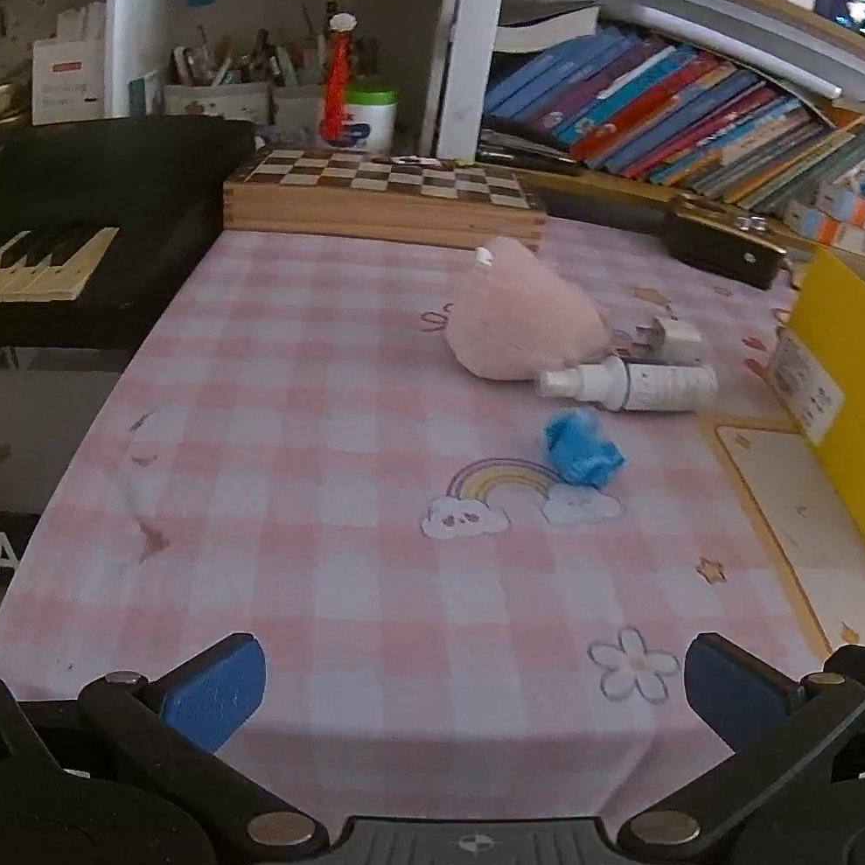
Prompt: If you rescaled a life-size picture of the blue plastic packet at x=581, y=456 to the real size of the pink plush toy, would it get bigger?
Response: Yes

Prompt: Which of the pink plush toy or the blue plastic packet at x=581, y=456 would be the wrong answer to 'which is smaller in real life?'
Response: The pink plush toy

